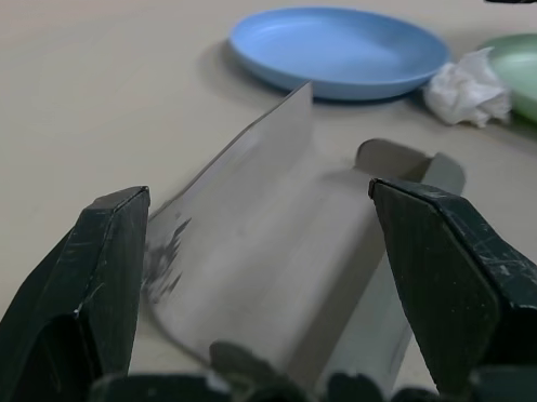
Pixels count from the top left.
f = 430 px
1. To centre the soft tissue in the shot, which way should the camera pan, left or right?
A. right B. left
A. right
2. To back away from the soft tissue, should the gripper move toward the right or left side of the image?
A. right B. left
B. left
